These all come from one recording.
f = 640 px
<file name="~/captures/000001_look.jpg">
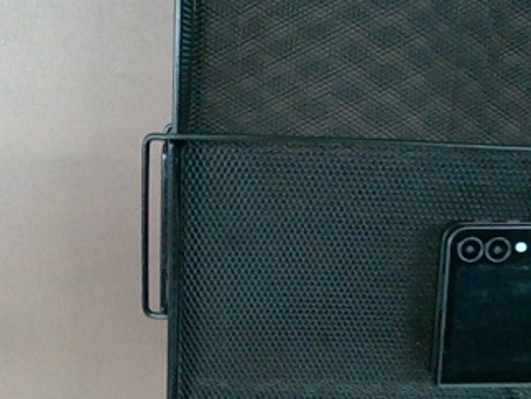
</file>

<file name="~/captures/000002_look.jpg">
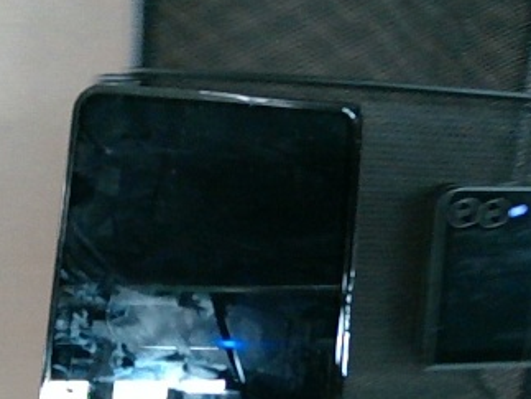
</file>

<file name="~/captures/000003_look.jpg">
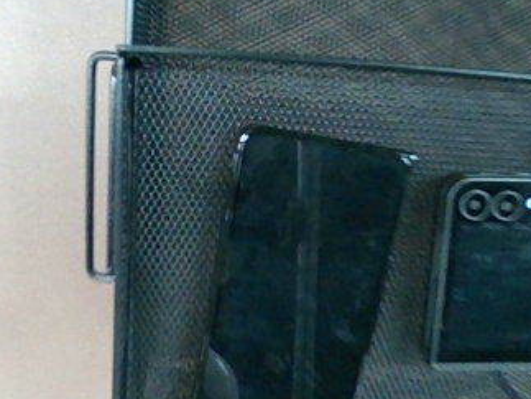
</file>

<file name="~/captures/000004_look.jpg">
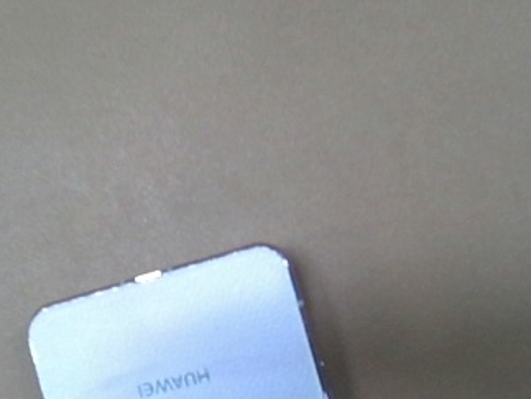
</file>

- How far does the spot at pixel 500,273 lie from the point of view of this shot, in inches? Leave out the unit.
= 7.1
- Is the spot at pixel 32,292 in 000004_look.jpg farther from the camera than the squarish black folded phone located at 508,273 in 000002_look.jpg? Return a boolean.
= False
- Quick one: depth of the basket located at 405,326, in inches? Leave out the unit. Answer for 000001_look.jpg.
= 12.8
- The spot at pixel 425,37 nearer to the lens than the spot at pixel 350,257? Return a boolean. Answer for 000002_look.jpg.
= False
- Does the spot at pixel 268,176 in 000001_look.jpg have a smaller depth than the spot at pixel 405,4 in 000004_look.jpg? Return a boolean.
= False
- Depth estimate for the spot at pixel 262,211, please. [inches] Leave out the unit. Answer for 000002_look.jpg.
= 6.5
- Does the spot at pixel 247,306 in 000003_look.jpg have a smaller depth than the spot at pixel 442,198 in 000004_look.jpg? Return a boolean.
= False
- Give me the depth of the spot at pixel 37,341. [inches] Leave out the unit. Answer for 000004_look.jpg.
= 6.7
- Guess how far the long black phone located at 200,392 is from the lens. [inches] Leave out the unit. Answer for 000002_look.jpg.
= 6.0
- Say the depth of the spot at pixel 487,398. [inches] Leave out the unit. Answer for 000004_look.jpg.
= 6.9
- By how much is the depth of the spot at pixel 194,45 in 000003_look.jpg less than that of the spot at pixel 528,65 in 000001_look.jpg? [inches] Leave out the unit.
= 2.5
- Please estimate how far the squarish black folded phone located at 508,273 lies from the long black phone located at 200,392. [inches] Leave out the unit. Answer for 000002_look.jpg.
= 7.0
